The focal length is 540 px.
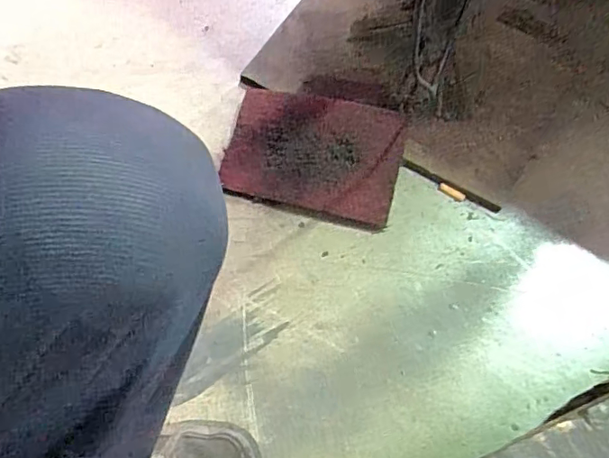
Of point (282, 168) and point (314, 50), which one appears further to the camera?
point (314, 50)

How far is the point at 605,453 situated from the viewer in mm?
439

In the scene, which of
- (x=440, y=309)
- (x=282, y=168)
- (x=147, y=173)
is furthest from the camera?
(x=282, y=168)

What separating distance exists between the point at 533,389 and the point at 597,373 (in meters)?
0.070

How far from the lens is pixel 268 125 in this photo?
2.346 ft

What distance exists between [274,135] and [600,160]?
0.430 metres

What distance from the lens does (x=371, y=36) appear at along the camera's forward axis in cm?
78.4

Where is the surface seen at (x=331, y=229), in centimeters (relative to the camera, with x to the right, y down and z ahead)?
(3.3, 0.1, 68.2)

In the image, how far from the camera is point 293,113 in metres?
0.711

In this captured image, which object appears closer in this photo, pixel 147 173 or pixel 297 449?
pixel 147 173

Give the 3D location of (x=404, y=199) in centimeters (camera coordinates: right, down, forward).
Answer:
(12.6, -3.7, 68.5)

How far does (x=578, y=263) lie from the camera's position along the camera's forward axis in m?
0.655

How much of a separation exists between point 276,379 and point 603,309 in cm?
38.3

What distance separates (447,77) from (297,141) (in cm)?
21.6

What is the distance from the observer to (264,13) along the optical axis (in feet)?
2.733

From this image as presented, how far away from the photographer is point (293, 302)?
0.644 meters

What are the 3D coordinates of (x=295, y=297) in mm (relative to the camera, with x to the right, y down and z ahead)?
(-11, 82, 647)

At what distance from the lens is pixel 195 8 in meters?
0.845

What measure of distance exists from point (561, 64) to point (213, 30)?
507 millimetres

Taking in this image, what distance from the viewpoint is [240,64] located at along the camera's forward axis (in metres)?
0.783

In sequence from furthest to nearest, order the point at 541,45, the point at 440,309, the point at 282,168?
the point at 541,45
the point at 282,168
the point at 440,309

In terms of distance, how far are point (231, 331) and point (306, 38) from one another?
0.431m

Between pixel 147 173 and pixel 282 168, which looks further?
pixel 282 168
